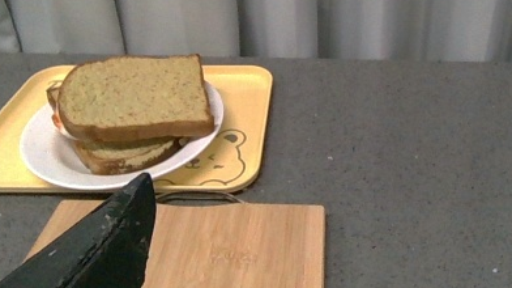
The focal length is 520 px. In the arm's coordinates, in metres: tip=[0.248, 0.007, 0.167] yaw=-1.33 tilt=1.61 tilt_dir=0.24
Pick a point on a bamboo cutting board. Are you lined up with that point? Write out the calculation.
Bamboo cutting board: pixel (224, 287)
Where the gripper would land if lowered straight down: below the picture
Error right in the picture ≈ -0.085 m
Error up in the picture ≈ 0.193 m
Picture right, in the arm's axes = (cos(yaw), sin(yaw)) = (cos(-1.33), sin(-1.33)) = (0.238, -0.971)
Picture up, in the arm's axes = (-sin(yaw), cos(yaw)) = (0.971, 0.238)
Move = error right × picture right + error up × picture up = -0.085 × (0.238, -0.971) + 0.193 × (0.971, 0.238) = (0.167, 0.128) m
Target = tip + move = (0.248, 0.007) + (0.167, 0.128) = (0.415, 0.135) m
Distance to move = √(0.167² + 0.128²) = 0.210 m
Lined up (within 0.02 m)? 0.210 ≥ 0.02, so no
